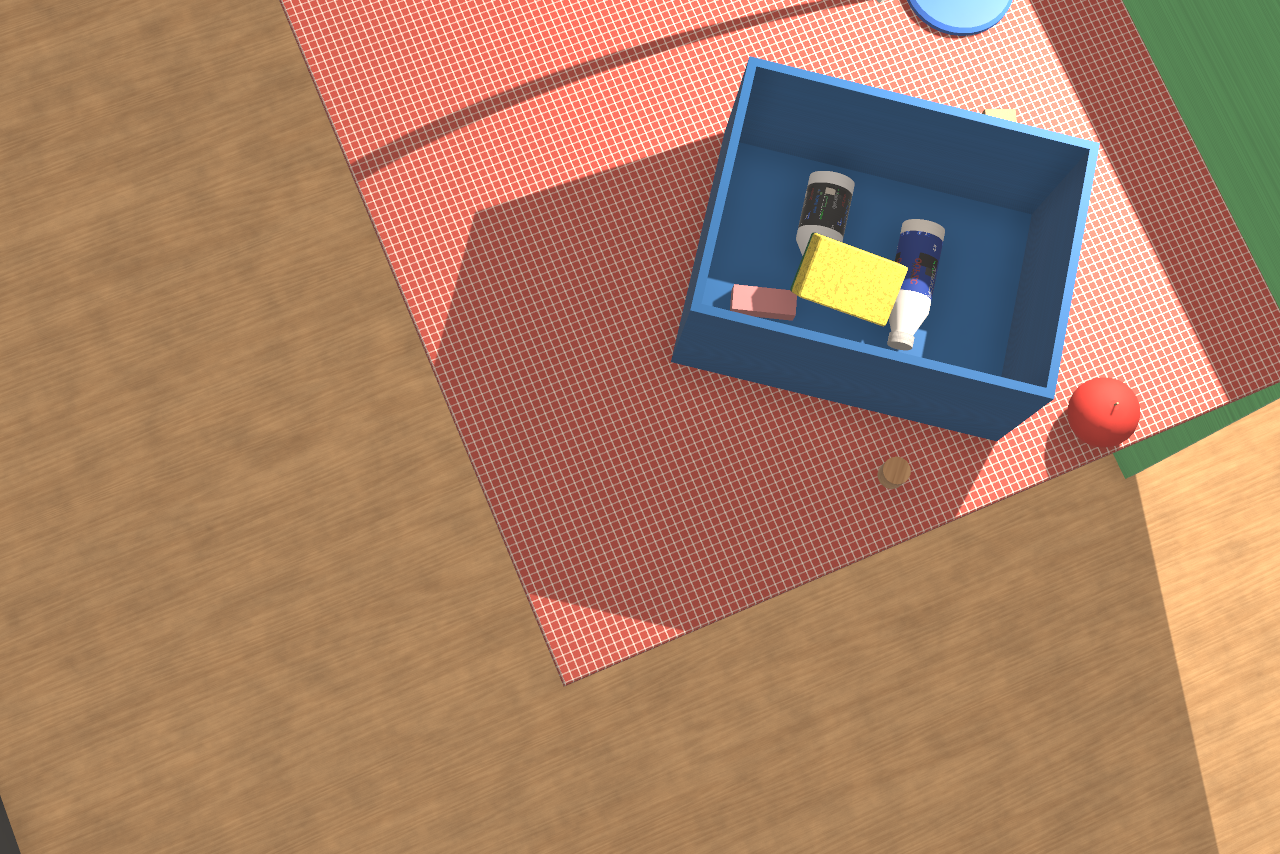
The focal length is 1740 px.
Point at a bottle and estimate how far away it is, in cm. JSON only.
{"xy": [825, 207], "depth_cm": 205.9}
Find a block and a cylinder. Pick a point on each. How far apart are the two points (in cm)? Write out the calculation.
Block: pixel (763, 302), depth: about 206.1 cm
Cylinder: pixel (894, 472), depth: about 202.5 cm
Offset in the image plane: about 25.0 cm
Depth offset = 206.1 - 202.5 = 3.6 cm
Total distance = sqrt(offset in the image plane^2 + depth offset^2) = sqrt(25.0^2 + 3.6^2) = 25.3 cm
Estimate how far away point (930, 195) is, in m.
2.132
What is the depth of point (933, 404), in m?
1.984
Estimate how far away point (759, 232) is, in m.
2.104
